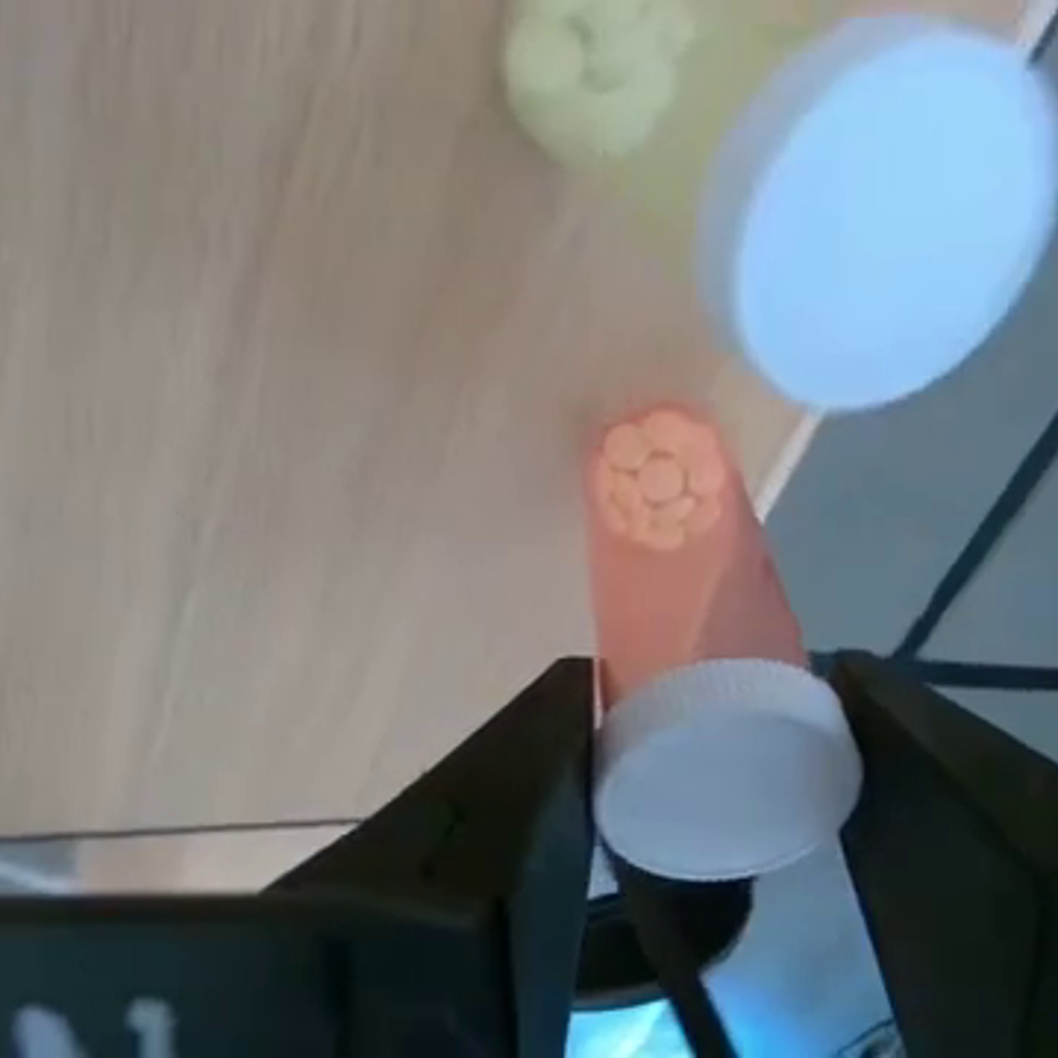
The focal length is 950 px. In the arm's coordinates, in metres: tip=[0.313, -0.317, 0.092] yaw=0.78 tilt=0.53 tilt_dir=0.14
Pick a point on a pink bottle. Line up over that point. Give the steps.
Pink bottle: pixel (683, 589)
Spot straight below the gripper: (705, 694)
Error right in the picture: about 0.000 m
Error up in the picture: about 0.013 m
Picture right, in the arm's axes = (cos(yaw), sin(yaw)) = (cos(0.78), sin(0.78)) = (0.711, 0.703)
Picture up, in the arm's axes = (-sin(yaw), cos(yaw)) = (-0.703, 0.711)
Move = error right * picture right + error up * picture up = 0.000 * (0.711, 0.703) + 0.013 * (-0.703, 0.711) = (-0.009, 0.009) m
New position = tip + move = (0.313, -0.317) + (-0.009, 0.009) = (0.304, -0.308) m
Length of the move = sqrt((-0.009)^2 + 0.009^2) = 0.013 m
Lined up before the move (within 0.02 m)? 0.013 < 0.02, so yes
